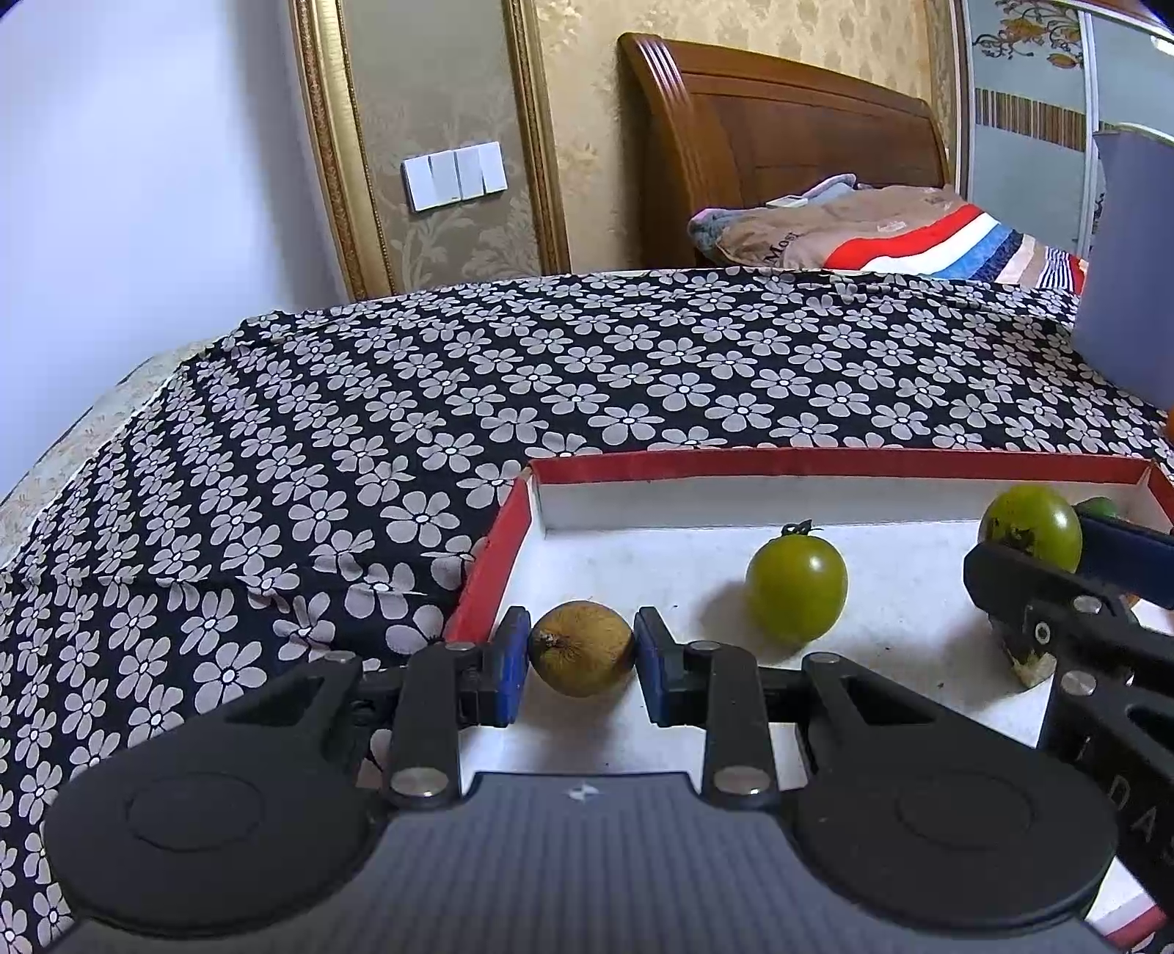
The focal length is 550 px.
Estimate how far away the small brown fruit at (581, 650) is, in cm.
15.2
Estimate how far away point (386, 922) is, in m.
0.037
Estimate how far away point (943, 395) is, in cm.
28.8
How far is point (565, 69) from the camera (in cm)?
82.1
